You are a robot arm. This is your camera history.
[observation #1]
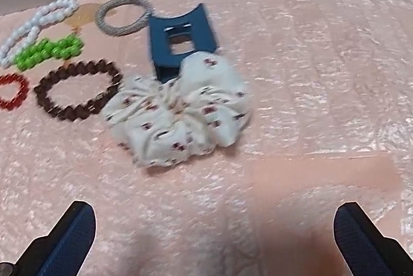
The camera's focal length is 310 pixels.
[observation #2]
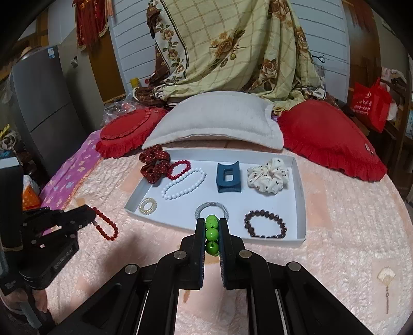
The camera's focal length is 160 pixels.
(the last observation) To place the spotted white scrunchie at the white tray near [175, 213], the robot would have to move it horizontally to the left in the image.
